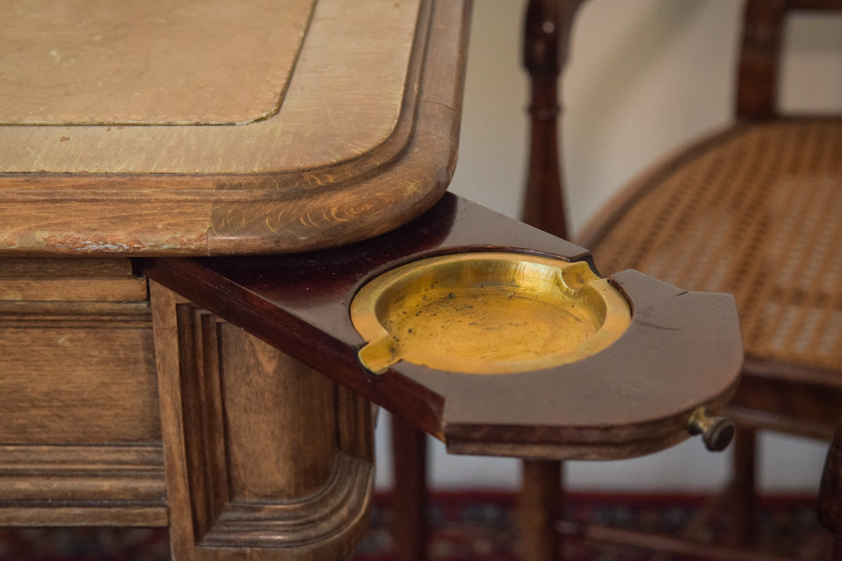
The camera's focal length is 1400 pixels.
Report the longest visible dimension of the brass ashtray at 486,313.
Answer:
11 cm
